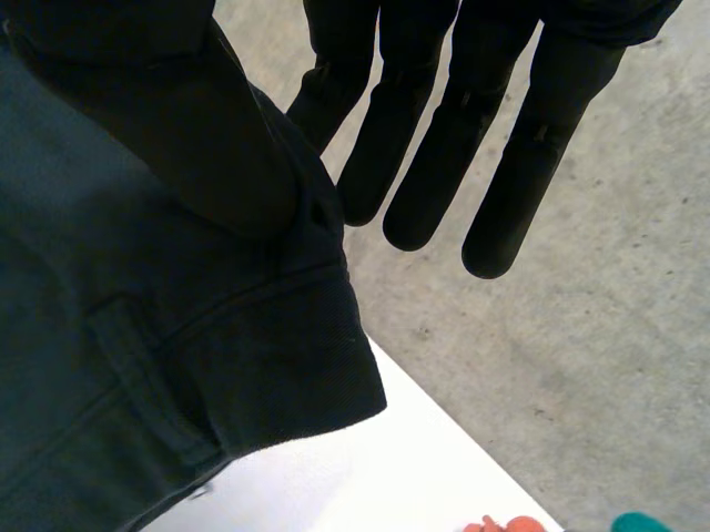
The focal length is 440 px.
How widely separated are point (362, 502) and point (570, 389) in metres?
0.355

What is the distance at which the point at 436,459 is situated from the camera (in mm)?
573

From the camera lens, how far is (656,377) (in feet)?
1.867

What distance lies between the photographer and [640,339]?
0.573 m

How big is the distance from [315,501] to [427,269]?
15.38 inches

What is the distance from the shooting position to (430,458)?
0.569 metres

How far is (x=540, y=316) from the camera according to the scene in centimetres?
62.6

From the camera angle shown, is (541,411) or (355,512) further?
(541,411)

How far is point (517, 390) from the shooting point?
0.650 m

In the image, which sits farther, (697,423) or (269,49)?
(269,49)

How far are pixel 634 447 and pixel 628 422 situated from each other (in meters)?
0.034

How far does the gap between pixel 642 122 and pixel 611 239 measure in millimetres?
153

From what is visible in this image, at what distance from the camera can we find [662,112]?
54.0cm

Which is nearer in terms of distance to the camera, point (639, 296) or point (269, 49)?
point (639, 296)

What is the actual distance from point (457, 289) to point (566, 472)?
30.7 centimetres

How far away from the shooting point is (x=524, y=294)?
634 mm

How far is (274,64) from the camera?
0.787 metres

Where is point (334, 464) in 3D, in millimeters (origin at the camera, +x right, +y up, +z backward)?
(-17, -213, -458)

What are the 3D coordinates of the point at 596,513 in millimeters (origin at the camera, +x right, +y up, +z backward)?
(351, -360, -619)

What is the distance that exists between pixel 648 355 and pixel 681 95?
1.082 feet

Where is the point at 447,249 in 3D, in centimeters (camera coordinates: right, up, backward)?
(15.0, 1.9, -68.0)
